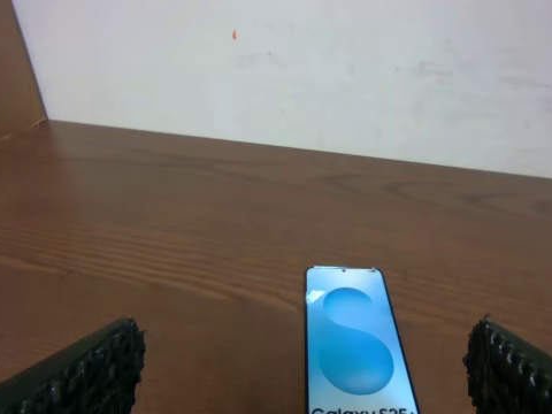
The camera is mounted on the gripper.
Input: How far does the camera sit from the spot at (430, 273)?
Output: 14 in
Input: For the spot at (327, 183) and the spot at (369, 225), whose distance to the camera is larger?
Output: The spot at (327, 183)
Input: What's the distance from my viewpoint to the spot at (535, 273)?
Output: 14 in
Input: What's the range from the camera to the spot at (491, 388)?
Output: 3 in
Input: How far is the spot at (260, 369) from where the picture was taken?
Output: 11 in
